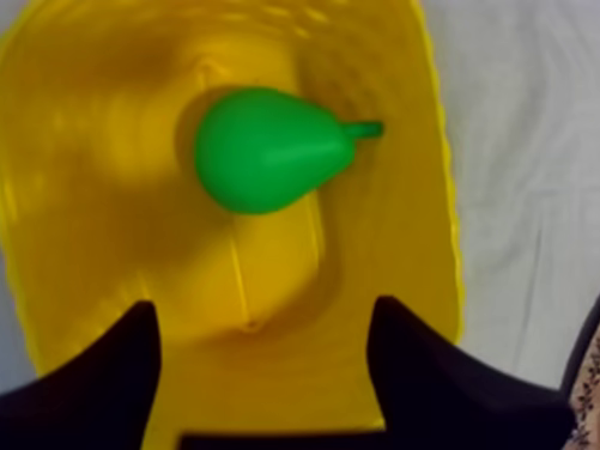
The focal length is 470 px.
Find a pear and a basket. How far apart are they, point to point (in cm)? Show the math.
Pear: at (270, 150), depth ≈ 22.2 cm
Basket: at (60, 180), depth ≈ 22.2 cm
Gap across the image ≈ 10.8 cm
Depth gap = 22.2 - 22.2 = 0.0 cm
Total distance = √(gap across the image² + depth gap²) = √(10.8² + 0.0²) = 10.8 cm
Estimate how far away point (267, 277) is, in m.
0.29
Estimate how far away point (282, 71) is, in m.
0.27
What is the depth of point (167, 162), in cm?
27.6
